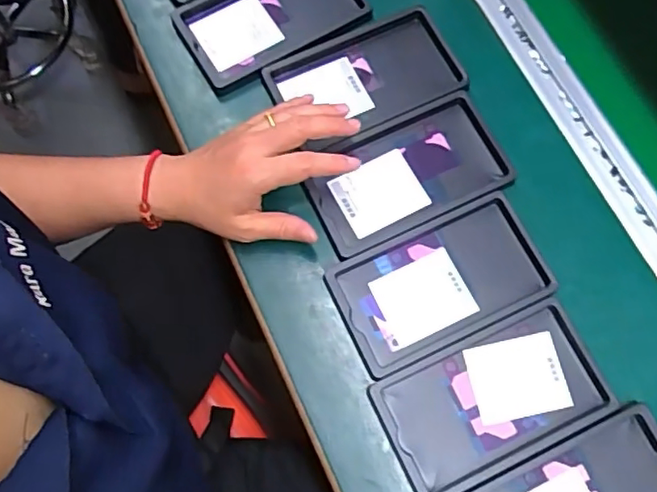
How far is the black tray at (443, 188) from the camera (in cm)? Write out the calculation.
Edges: (317, 212), (489, 133)
Physical size ≈ 15.8 cm
Apparent size = √((489 - 317)² + (212 - 133)²) = 189 px
Focal length ≈ 580 px
Distance = focal length · physical size / apparent size = 580 · 15.8 / 189 = 48.5 cm
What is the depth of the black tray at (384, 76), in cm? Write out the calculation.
Edges: (273, 100), (437, 31)
Physical size ≈ 15.4 cm
Apparent size = √((437 - 273)² + (100 - 31)²) = 178 px
Distance = focal length · physical size / apparent size = 580 · 15.4 / 178 = 50.2 cm
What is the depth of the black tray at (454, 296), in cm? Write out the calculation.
Edges: (347, 328), (529, 238)
Physical size ≈ 15.9 cm
Apparent size = √((529 - 347)² + (328 - 238)²) = 203 px
Distance = focal length · physical size / apparent size = 580 · 15.9 / 203 = 45.4 cm
